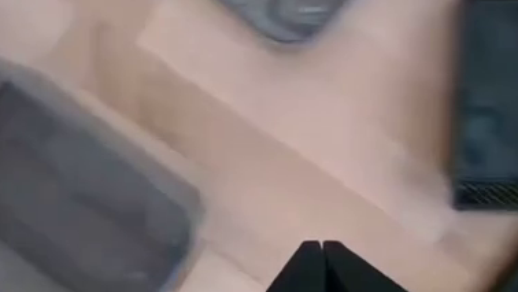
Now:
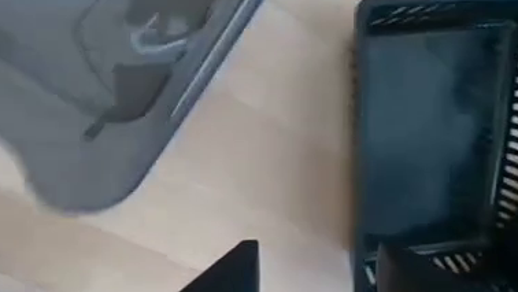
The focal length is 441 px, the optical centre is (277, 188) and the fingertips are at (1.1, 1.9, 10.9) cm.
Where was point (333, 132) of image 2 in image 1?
[437, 73]
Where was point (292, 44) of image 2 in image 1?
out of view
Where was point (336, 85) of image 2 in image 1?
[440, 35]
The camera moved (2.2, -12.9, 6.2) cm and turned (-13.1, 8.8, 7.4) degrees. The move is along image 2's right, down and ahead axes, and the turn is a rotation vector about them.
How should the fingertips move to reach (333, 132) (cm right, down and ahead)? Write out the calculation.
Same point in image 1: (437, 73)
Lens distortion: small
Without the rotation = (437, 73) rotated by (13.1, -8.8, -7.4) degrees = (352, -53)
Parallax in y = -53 − 132 = -185 px
Pixels from centre = -53 − 188 = -241 px
Depth = (focal length × move down − pixels from centre × move ahead) / parallax = (441 × (-12.9) − (-241) × 6.2) / (-185) = (-5688.9 − (-1494.2)) / (-185) = -4194.7 / (-185) = 22.7 cm
Right of the camera = (x − centre x) × depth / focal length = (333 − 277) × 22.7 / 441 = 2.9 cm
Down from the camera = (y − centre y) × depth / focal length = (132 − 188) × 22.7 / 441 = -2.9 cm
From the fingertips = (right, down, depth) − fingertips = (2.9, -2.9, 22.7) − (1.1, 1.9, 10.9) = (1.8, -4.8, 11.8) cm
Between the fingers? no
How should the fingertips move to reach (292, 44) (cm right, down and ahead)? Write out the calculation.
Same point in image 1: out of view, so can't triangulate
Depth by eye ≈ 21.0 cm
Right of the camera = (x − centre x) × depth / focal length = (292 − 277) × 21.0 / 441 = 0.7 cm
Down from the camera = (y − centre y) × depth / focal length = (44 − 188) × 21.0 / 441 = -6.9 cm
From the fingertips = (right, down, depth) − fingertips = (0.7, -6.9, 21.0) − (1.1, 1.9, 10.9) = (-0.4, -8.8, 10.1) cm
Between the fingers? no
